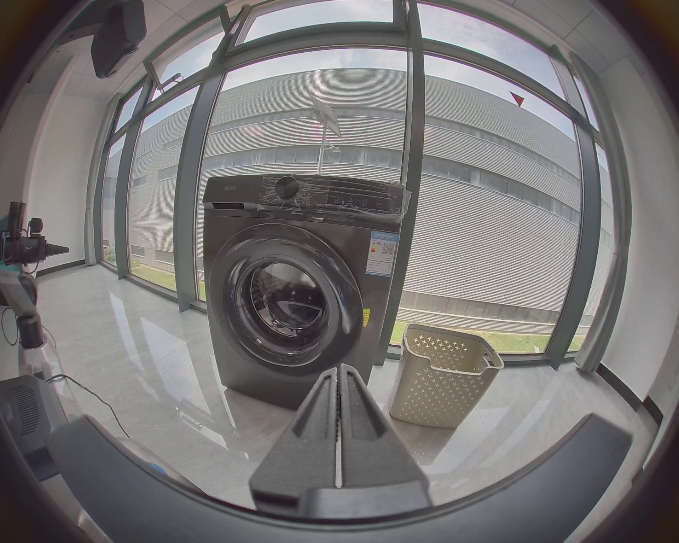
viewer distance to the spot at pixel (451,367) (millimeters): 731
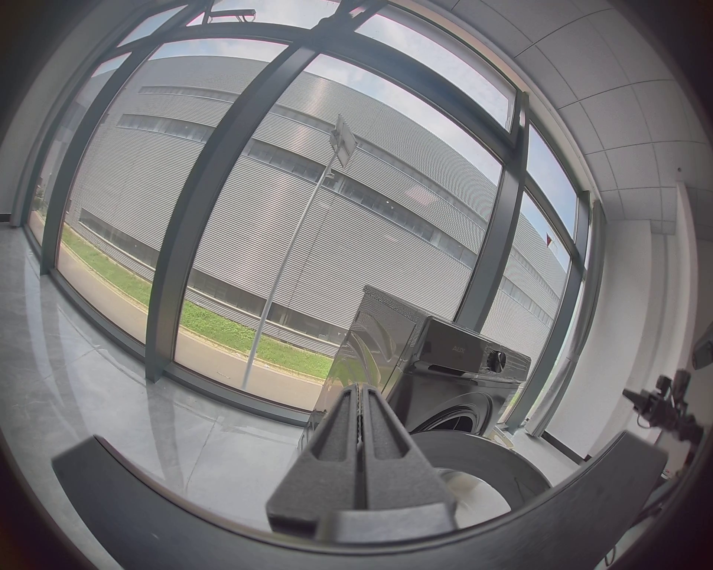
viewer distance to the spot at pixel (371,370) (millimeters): 475
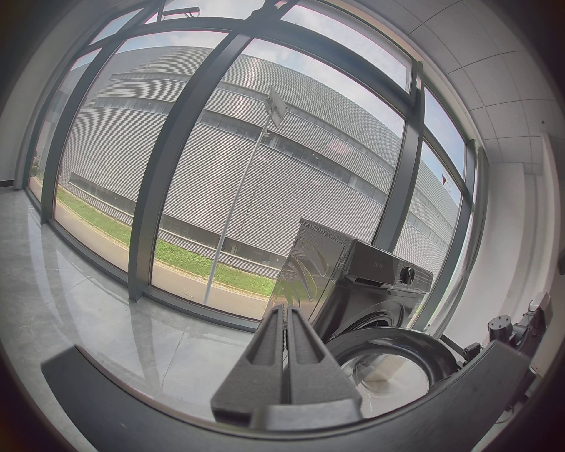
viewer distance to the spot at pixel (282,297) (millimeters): 622
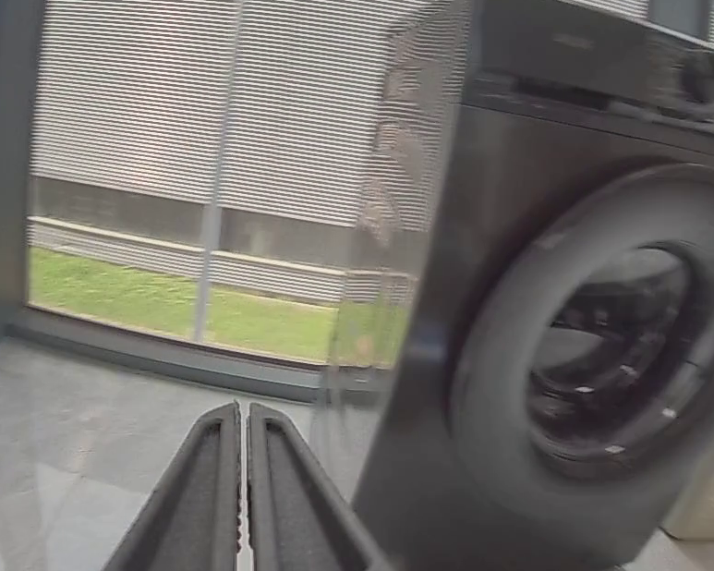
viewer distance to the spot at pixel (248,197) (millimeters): 1049
